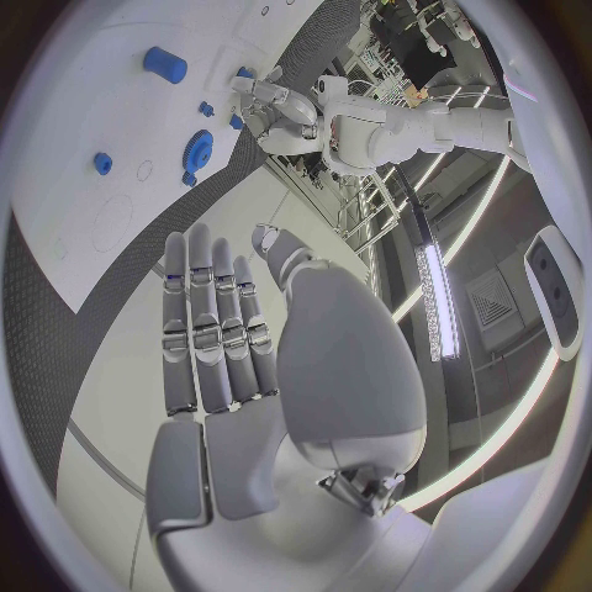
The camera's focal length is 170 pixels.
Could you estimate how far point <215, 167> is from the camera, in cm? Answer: 32.9
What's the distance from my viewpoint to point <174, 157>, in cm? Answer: 17.7
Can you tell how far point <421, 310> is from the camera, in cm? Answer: 195.8
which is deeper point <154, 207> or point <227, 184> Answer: point <227, 184>
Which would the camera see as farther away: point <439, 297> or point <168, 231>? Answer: point <439, 297>
